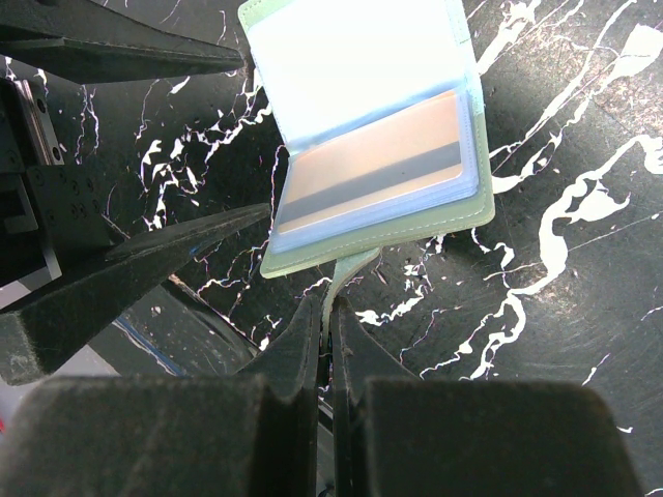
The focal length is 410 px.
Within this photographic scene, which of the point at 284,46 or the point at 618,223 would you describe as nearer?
the point at 618,223

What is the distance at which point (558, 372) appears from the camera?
0.689 ft

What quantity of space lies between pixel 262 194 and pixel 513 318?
157mm

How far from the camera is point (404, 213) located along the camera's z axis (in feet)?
0.49

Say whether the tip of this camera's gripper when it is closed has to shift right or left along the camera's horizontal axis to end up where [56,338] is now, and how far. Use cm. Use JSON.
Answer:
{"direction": "left", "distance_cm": 7.8}

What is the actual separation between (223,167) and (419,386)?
23.8 centimetres

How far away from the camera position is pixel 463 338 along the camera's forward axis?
0.738ft

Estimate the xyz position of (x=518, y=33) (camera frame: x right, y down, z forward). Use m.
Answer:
(0.079, -0.093, 0.170)

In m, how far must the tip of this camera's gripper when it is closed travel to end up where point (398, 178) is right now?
0.06

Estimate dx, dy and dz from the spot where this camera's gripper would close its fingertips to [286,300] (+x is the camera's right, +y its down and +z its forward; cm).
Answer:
(-2.8, 1.2, 11.6)

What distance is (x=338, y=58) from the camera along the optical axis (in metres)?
0.20

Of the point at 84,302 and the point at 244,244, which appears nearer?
the point at 84,302

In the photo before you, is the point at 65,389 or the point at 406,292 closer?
the point at 65,389

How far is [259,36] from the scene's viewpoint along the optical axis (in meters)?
0.20

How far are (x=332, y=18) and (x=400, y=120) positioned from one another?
0.06 meters

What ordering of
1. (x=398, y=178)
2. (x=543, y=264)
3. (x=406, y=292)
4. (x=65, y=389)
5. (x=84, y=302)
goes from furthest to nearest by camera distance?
(x=406, y=292)
(x=543, y=264)
(x=398, y=178)
(x=84, y=302)
(x=65, y=389)

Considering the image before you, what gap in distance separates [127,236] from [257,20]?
188 millimetres

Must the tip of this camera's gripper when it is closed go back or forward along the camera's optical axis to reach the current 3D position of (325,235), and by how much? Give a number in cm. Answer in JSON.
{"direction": "forward", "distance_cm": 1.9}

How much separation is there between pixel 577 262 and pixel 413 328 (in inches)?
3.58

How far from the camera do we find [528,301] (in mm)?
204

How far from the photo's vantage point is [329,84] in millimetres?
201

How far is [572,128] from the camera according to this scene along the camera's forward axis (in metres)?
0.17

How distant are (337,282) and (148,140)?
0.19 meters

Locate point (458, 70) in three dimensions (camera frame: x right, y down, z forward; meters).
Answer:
(0.056, -0.081, 0.180)

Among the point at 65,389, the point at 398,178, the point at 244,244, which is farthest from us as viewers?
the point at 244,244

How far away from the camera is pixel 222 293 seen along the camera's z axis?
0.28m

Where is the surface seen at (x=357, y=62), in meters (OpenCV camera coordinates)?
(0.012, -0.091, 0.193)
